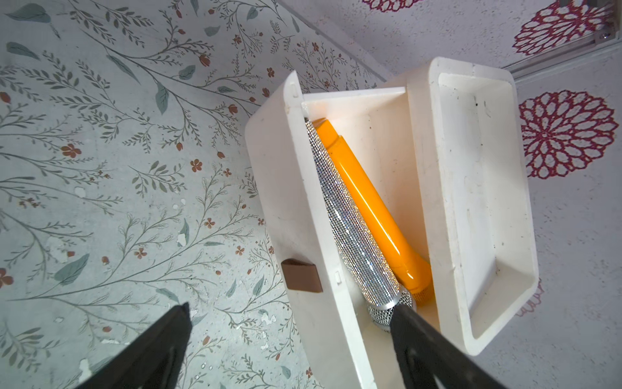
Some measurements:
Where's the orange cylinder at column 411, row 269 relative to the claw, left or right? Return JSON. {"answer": "right"}
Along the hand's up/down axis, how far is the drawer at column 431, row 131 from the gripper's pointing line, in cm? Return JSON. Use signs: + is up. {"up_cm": 4.6}
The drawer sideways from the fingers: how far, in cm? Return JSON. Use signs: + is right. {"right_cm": 12.2}
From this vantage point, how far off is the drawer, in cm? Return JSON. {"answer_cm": 19.6}
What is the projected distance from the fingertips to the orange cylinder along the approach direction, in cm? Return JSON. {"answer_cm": 11.5}
